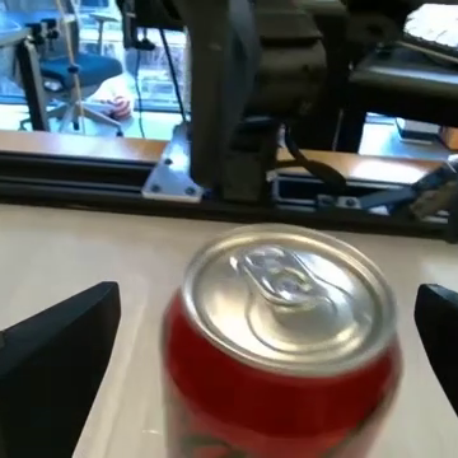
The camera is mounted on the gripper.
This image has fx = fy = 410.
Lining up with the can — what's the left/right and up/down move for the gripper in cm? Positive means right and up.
0.4, 0.0
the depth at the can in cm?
8.7
